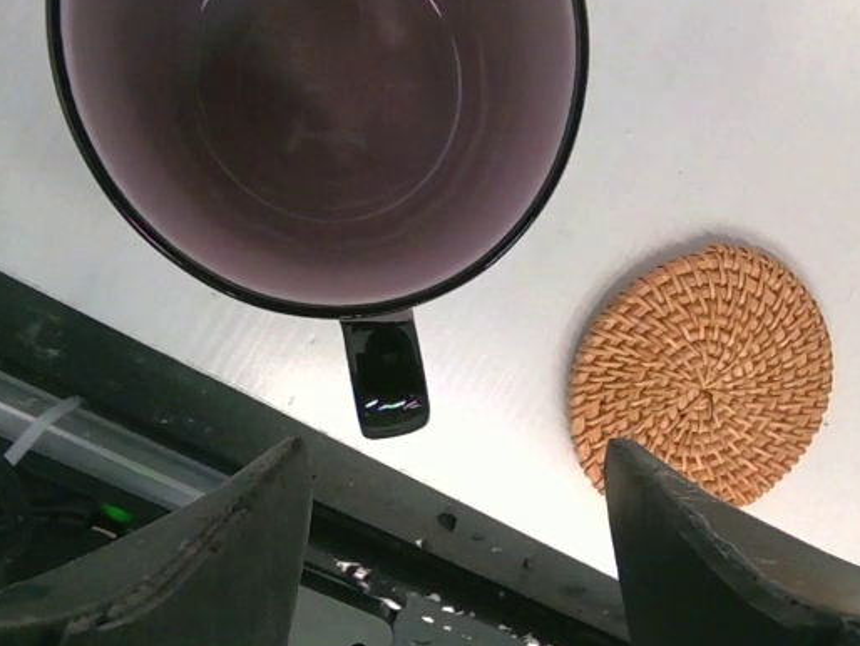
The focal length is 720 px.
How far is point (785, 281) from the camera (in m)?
0.245
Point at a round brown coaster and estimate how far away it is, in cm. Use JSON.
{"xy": [701, 374], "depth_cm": 24.8}
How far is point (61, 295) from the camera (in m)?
0.208
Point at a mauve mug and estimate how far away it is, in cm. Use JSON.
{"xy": [318, 134], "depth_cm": 20.5}
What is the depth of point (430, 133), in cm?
20.9
